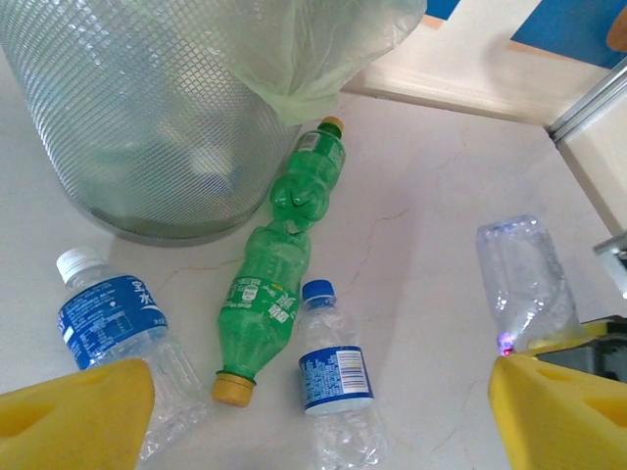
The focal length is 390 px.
Query: how wide the green bottle at [258, 313] is?
[A] 102 millimeters
[B] 59 millimeters
[C] 176 millimeters
Result: [B]
Query: How much distance separates the camera from the green bottle at [258, 313]?
[A] 300 millimeters
[B] 558 millimeters
Result: [A]
Query: Let me check the distance from the green bottle at [258, 313] to the blue-capped bottle at [347, 428].
[A] 53 millimeters
[B] 76 millimeters
[C] 159 millimeters
[D] 110 millimeters
Result: [D]
Query: How long does the green bottle at [258, 313] measure from end to end?
[A] 158 millimeters
[B] 358 millimeters
[C] 237 millimeters
Result: [A]
